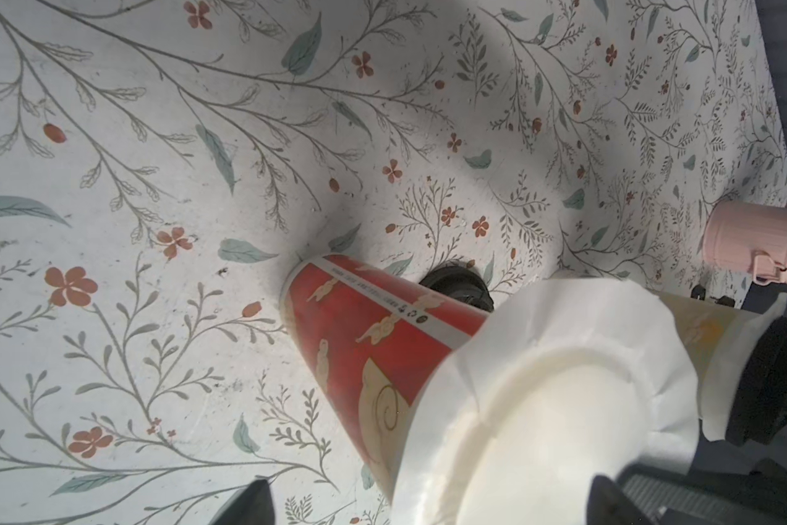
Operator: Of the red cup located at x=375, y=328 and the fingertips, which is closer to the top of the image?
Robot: The red cup located at x=375, y=328
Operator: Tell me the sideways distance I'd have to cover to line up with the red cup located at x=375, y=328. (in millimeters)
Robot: Left by 20 mm
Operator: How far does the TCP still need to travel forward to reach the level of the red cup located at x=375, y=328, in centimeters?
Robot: 7.4 cm
